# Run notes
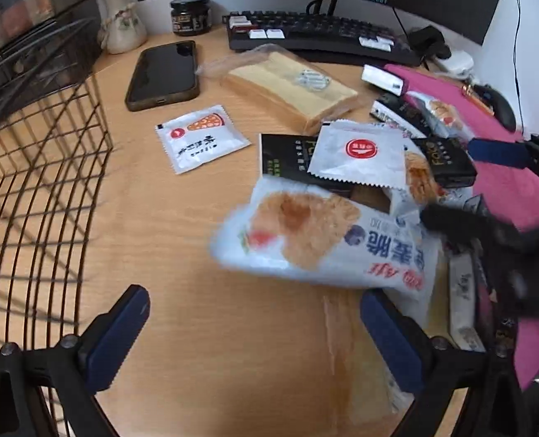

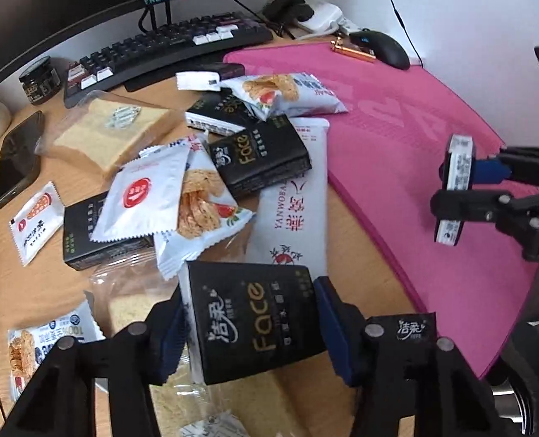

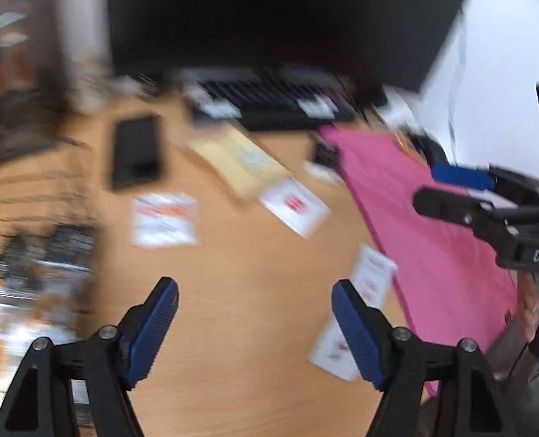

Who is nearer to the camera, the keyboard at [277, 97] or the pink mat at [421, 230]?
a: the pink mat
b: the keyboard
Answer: a
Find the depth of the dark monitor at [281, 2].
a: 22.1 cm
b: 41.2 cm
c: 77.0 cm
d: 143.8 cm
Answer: a
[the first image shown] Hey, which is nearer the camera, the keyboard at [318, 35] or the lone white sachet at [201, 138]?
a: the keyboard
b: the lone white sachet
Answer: b
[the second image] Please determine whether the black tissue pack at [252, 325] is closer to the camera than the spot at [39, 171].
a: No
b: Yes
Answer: b
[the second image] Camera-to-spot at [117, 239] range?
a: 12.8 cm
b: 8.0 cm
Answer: a
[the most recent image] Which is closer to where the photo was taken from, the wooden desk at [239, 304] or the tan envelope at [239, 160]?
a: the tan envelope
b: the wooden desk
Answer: b
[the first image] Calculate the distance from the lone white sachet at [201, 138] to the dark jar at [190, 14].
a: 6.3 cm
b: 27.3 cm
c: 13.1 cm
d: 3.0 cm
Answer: b
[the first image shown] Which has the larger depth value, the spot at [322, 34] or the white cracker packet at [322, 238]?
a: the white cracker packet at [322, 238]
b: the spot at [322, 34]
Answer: b
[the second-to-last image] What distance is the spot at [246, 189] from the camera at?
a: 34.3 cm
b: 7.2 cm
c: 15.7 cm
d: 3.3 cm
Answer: c
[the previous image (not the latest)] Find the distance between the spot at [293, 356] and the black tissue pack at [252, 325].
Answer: 2.3 cm
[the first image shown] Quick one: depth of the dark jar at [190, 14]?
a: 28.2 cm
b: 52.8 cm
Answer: a
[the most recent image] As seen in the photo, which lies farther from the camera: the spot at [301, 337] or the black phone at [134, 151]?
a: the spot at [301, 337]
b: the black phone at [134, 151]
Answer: b
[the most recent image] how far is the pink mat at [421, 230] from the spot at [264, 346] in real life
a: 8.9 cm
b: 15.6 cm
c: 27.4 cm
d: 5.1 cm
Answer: c
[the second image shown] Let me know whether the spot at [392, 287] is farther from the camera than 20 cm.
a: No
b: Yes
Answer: a
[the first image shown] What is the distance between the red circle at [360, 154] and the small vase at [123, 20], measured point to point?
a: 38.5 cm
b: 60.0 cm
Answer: a
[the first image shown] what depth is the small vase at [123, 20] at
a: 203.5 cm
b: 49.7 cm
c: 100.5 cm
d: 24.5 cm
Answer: d
